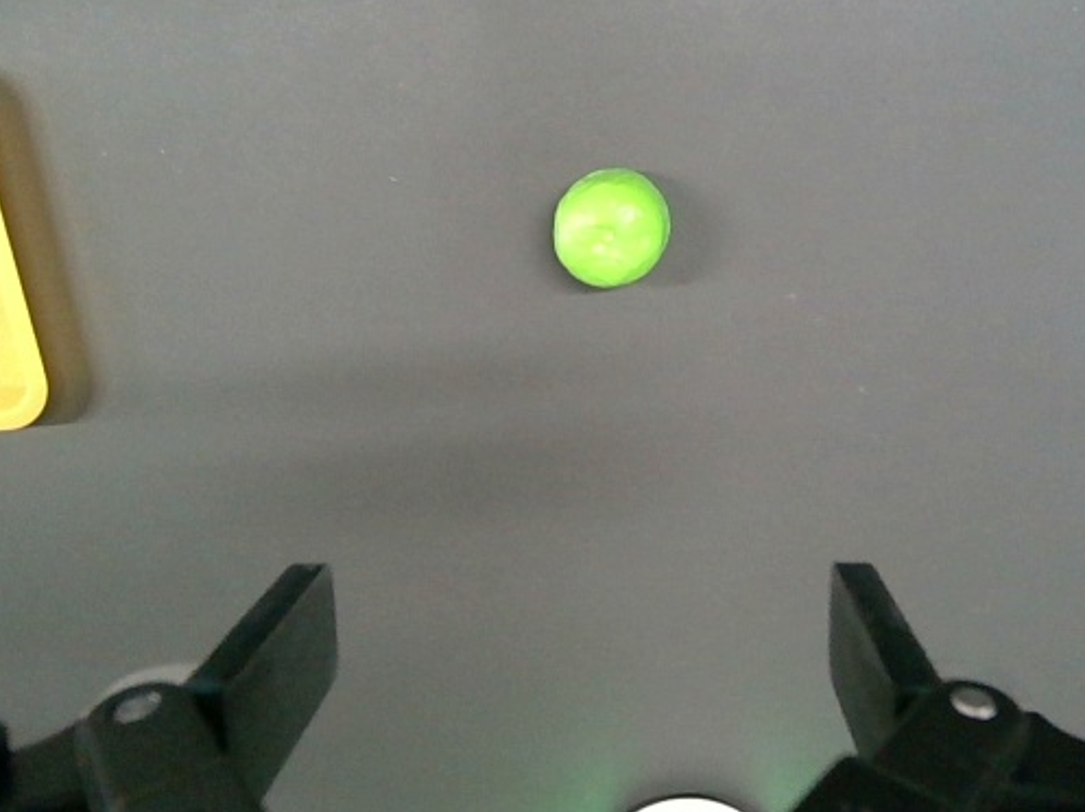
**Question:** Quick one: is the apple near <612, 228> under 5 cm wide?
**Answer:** Nope.

